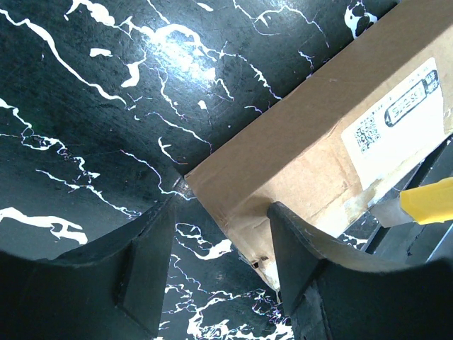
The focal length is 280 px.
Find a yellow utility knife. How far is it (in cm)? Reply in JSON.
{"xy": [425, 205], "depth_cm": 15.9}
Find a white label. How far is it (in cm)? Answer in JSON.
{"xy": [398, 125], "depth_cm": 16.5}
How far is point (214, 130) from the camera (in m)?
0.200
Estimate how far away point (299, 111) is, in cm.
17.8
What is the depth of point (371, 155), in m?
0.164
